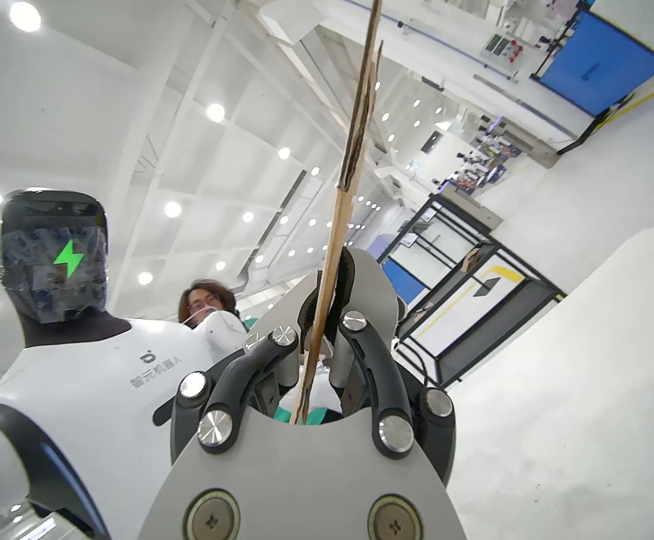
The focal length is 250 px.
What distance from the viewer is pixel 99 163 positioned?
2.596 metres

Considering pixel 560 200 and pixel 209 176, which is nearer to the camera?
pixel 560 200

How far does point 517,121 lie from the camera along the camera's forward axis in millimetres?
3121

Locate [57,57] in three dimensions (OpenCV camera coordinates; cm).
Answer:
(-213.7, -185.8, 187.6)

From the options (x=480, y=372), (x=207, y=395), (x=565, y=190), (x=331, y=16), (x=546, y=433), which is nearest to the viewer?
(x=207, y=395)

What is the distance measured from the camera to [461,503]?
0.371 metres

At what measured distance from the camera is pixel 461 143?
490.5 centimetres

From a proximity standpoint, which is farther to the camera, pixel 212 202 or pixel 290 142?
pixel 290 142

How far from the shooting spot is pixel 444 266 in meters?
4.061

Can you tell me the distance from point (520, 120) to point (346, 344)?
4655 mm

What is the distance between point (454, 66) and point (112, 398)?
15.365 ft

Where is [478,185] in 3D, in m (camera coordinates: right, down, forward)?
(3.373, -1.710, 4.667)

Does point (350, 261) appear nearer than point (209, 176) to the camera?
Yes

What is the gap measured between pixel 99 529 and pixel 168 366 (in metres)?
0.191

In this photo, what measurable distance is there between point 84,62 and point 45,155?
935 mm

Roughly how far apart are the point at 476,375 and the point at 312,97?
5.084 metres

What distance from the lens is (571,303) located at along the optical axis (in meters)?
0.470

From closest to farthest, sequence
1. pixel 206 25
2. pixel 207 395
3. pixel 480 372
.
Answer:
pixel 207 395 → pixel 480 372 → pixel 206 25

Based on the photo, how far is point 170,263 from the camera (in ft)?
13.696

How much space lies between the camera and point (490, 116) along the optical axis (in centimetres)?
354.4

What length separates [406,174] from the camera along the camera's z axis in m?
5.793

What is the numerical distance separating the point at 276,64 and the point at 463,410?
4607 millimetres

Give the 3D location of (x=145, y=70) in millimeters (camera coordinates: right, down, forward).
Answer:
(-1680, -2082, 2408)
